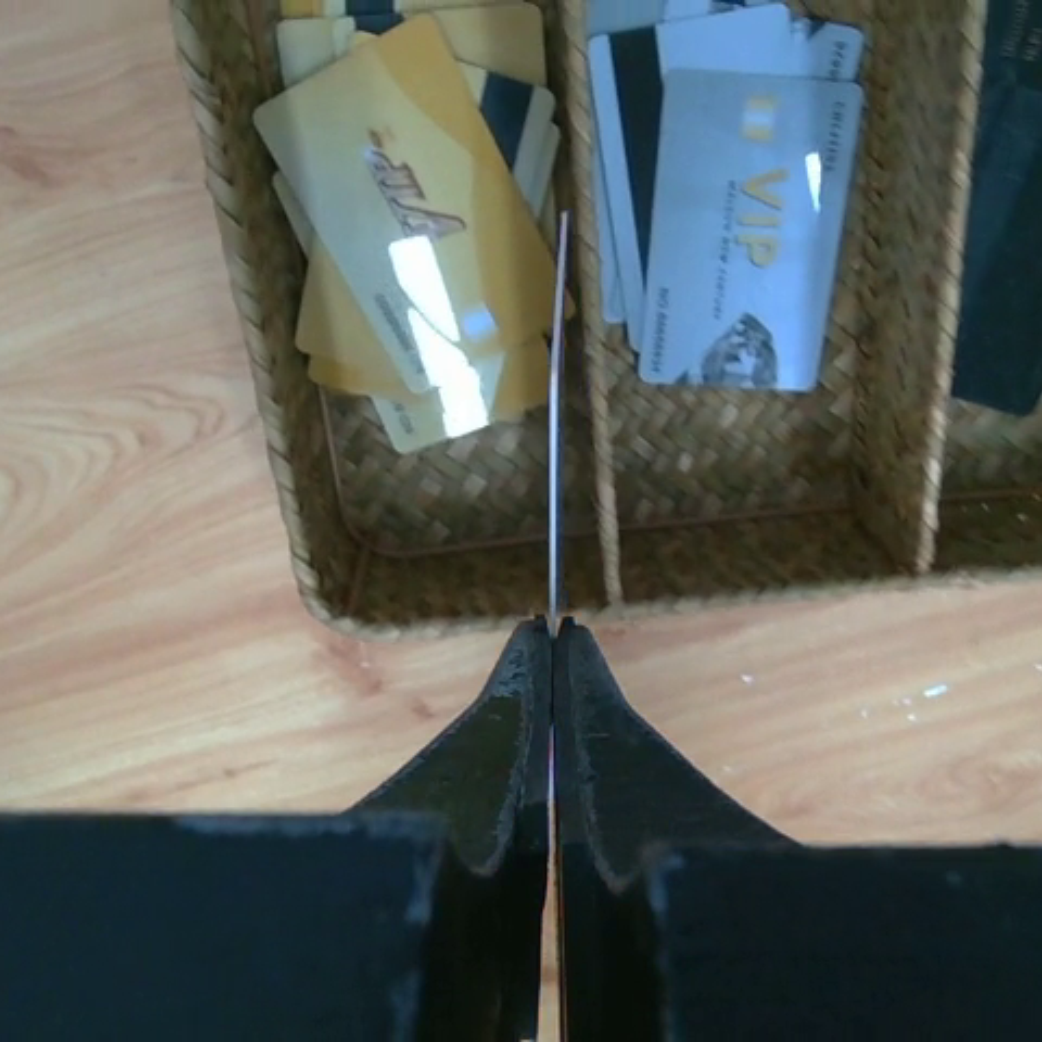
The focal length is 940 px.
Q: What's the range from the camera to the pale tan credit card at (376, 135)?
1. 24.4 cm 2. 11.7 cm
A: 1. 24.4 cm
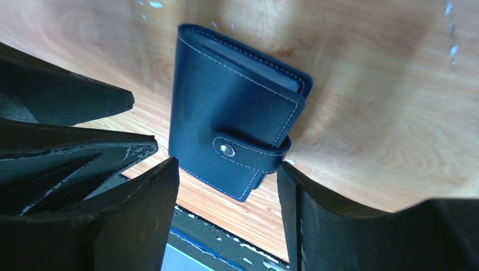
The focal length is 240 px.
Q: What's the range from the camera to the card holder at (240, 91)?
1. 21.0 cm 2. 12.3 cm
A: 2. 12.3 cm
